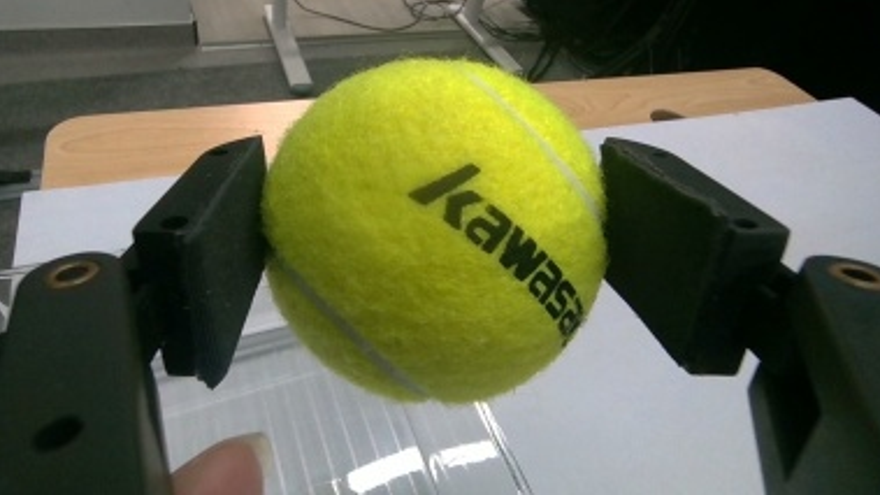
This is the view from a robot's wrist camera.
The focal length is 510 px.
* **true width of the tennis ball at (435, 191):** 0.05 meters
